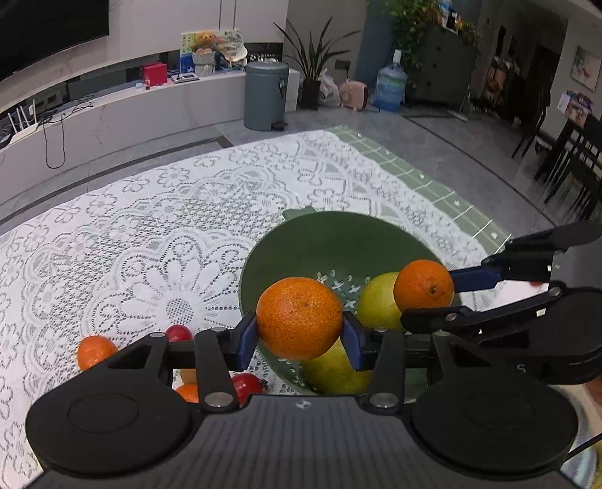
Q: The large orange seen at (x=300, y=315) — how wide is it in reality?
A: It's about 4.2 cm across.
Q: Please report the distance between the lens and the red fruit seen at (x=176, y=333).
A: Its depth is about 23.6 cm.
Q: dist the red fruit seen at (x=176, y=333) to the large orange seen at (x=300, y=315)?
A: Roughly 16.6 cm.
